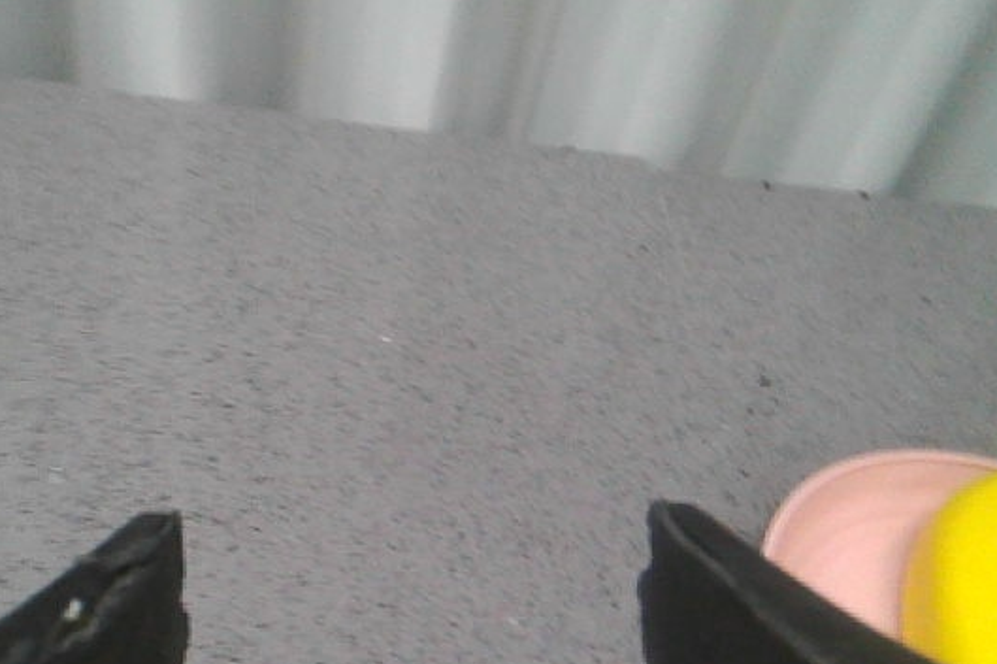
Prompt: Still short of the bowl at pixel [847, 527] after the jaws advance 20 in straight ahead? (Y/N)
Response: N.

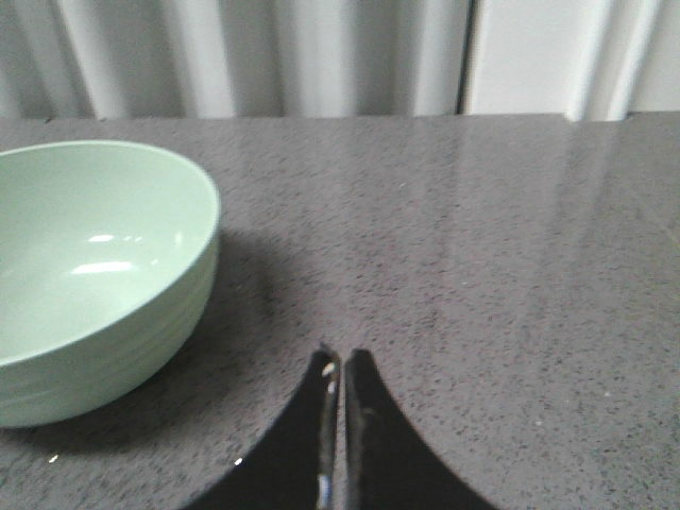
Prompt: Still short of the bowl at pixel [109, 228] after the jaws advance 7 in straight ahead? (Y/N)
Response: Y.

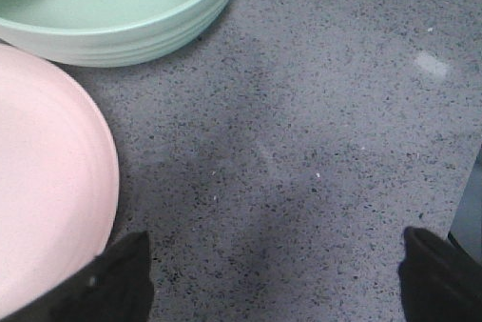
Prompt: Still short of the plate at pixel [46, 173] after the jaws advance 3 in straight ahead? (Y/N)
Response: Y.

